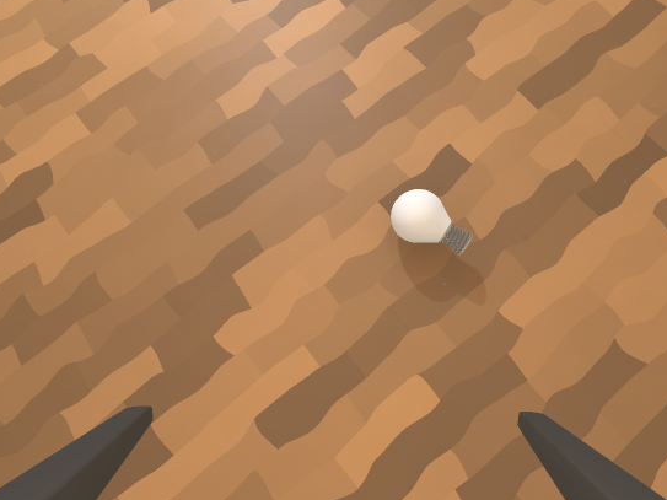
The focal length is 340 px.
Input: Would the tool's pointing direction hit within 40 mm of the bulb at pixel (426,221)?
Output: No.
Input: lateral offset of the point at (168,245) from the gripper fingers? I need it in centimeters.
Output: Just about 9.2 cm left.
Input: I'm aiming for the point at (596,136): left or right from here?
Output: Right, I think.
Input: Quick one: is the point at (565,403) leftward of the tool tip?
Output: No.
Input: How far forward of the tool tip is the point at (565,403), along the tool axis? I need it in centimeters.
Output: The point at (565,403): 5.6 cm.
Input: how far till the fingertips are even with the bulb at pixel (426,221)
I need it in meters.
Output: Approximately 0.071 m.
